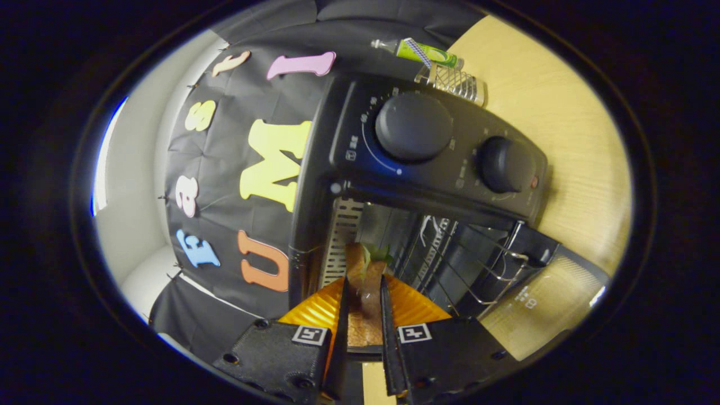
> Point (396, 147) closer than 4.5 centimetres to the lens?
no
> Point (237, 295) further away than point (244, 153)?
yes
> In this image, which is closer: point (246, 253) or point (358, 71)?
point (358, 71)
